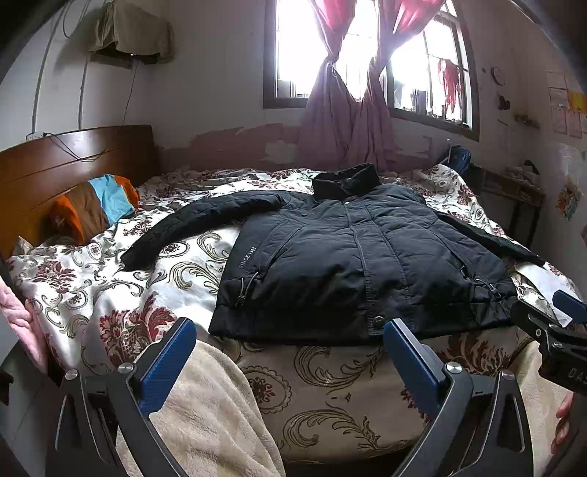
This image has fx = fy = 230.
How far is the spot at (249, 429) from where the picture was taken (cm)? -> I'd say 15.6 centimeters.
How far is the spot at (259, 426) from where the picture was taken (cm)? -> I'd say 17.7 centimeters.
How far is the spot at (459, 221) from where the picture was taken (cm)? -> I'd say 47.1 centimeters.
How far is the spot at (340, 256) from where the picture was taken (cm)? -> I'd say 31.9 centimeters.
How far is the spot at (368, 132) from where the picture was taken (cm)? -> I'd say 126.7 centimeters.
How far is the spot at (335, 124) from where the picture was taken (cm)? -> I'd say 126.7 centimeters.
